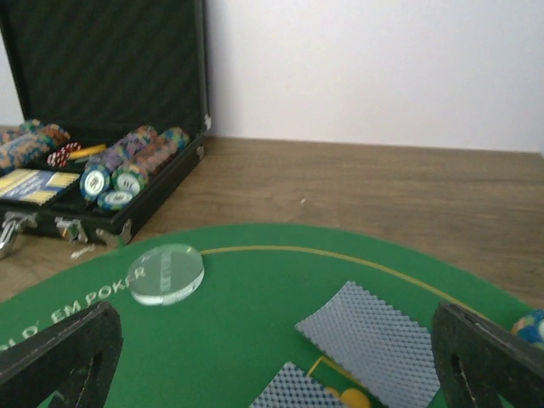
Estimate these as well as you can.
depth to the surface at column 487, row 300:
24 cm.
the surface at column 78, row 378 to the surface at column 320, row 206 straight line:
29 cm.
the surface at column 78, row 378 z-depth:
8 cm.
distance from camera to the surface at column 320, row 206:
35 cm.
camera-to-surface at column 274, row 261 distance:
28 cm.
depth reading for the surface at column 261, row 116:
50 cm.
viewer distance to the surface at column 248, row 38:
44 cm.
